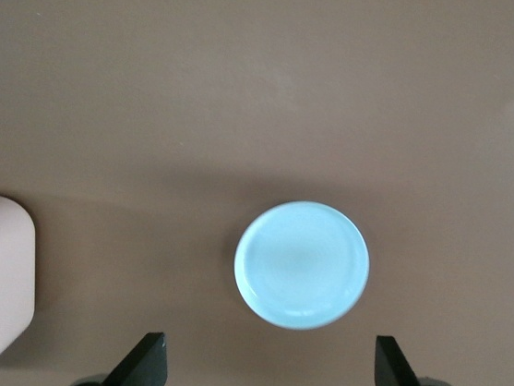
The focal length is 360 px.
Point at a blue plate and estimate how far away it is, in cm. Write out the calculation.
Pixel: (302, 256)
Endpoints: (234, 265), (368, 265)
Apparent size = 368 − 234 = 134 px
Actual size ≈ 18.7 cm
Depth = focal length × actual size / apparent size = 360 × 18.7 / 134 = 50.2 cm
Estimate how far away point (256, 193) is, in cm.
48.3
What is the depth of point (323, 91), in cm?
46.2
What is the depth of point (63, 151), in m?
0.450
